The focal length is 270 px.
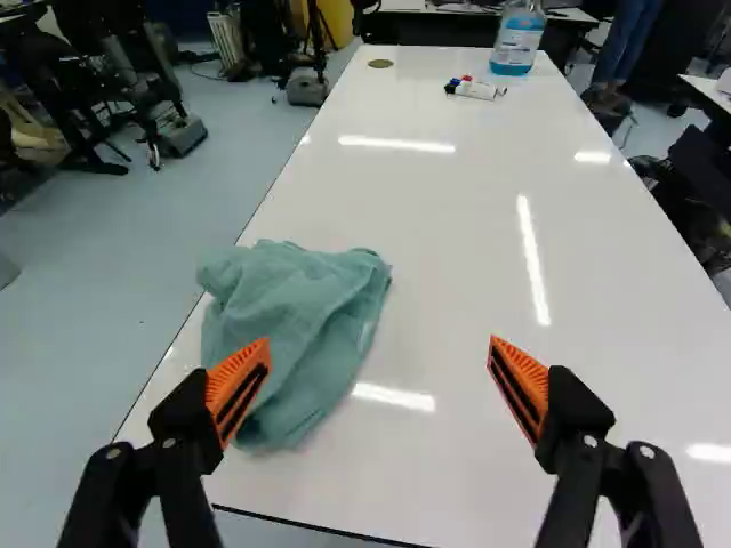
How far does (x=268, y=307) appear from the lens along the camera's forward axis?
0.214 metres

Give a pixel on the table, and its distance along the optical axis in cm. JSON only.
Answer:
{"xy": [457, 252], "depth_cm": 35.1}

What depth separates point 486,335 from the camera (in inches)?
11.03

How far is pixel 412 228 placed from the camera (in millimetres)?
377

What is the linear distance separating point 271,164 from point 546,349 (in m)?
2.070

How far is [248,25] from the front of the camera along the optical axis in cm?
264.6

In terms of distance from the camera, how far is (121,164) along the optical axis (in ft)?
6.143

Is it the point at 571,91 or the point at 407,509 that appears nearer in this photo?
the point at 407,509

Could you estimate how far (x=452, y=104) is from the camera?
0.621 meters

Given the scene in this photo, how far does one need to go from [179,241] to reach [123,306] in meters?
0.422

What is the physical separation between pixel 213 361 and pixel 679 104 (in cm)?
391.9

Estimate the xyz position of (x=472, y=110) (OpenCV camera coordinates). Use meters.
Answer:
(0.214, -0.387, 0.602)

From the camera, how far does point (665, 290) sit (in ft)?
1.028

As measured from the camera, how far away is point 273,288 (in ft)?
0.754

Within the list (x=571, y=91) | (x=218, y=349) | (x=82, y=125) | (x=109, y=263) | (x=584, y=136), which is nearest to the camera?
(x=218, y=349)

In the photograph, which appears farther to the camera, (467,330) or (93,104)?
(93,104)

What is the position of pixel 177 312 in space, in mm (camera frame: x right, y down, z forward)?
(-877, 123, 1203)
